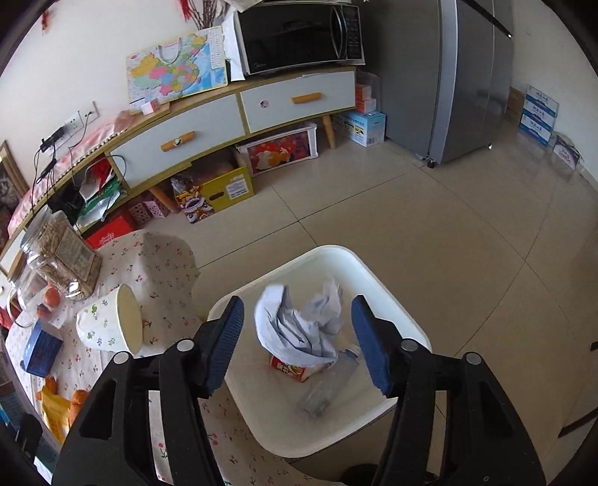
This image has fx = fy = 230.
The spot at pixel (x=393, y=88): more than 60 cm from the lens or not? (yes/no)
yes

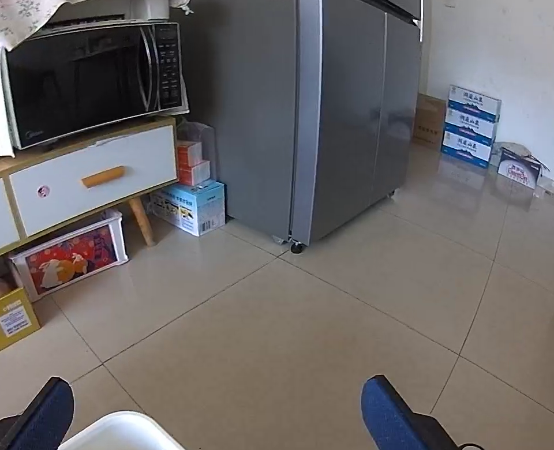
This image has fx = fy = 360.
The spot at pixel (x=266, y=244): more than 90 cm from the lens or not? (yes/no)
yes

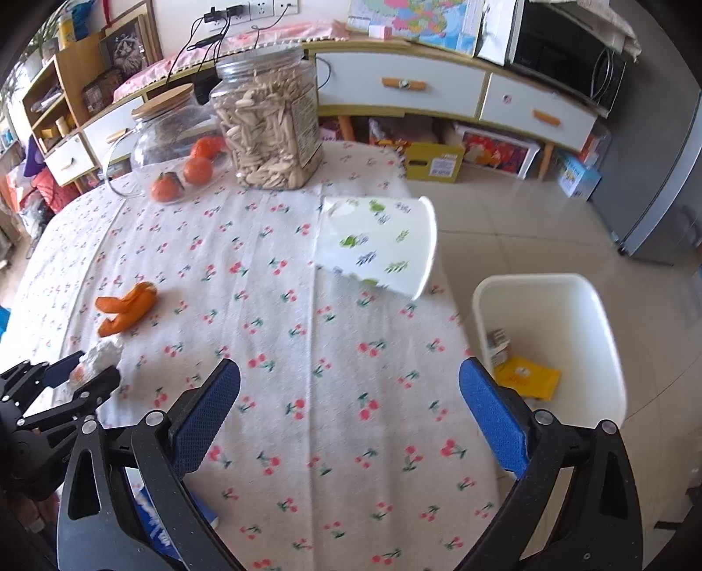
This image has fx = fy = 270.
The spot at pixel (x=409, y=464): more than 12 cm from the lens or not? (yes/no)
yes

